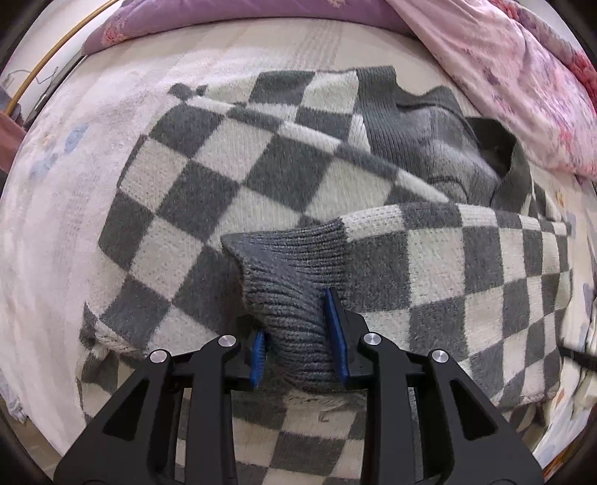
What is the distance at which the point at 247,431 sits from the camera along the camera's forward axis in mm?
115

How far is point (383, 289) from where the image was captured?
12.3 cm

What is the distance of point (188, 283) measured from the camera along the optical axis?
0.13m

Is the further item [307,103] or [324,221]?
[307,103]

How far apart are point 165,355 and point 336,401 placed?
102 millimetres

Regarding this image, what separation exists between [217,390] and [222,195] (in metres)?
0.12

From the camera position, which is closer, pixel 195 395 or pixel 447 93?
pixel 195 395

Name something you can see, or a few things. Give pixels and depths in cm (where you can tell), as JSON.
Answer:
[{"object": "grey-and-white checkered knit sweater", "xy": [231, 172], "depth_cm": 14.9}, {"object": "purple pillow", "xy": [156, 22]}, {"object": "pink floral quilt", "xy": [522, 75]}, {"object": "pale fleece bed cover", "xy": [67, 179]}, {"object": "grey ribbed collar", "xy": [421, 126], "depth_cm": 16.1}]

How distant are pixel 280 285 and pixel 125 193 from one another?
137 millimetres

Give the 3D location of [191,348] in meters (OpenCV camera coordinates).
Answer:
(-0.068, 0.069, 0.120)

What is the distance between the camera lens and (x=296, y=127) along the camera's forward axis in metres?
0.15

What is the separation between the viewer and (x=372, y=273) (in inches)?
4.92

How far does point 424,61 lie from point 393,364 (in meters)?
0.38

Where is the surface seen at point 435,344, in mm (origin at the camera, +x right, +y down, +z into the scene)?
(86, 66, 114)

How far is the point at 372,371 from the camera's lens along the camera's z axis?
6.7 cm

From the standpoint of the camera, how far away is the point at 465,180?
0.15 meters

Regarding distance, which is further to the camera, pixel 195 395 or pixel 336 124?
pixel 336 124

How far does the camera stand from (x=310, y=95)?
0.17 metres
